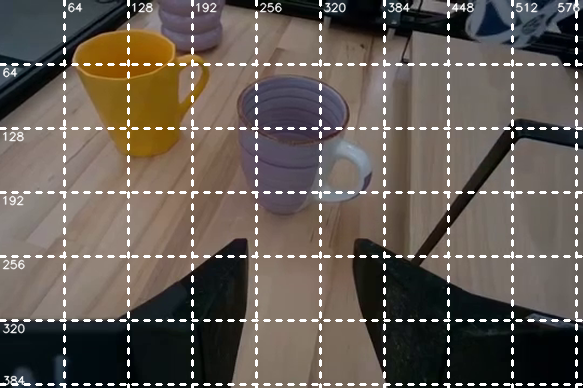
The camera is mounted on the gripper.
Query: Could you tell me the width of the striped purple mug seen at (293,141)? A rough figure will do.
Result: Approximately 3 inches.
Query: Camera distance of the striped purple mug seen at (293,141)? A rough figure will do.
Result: 10 inches or so.
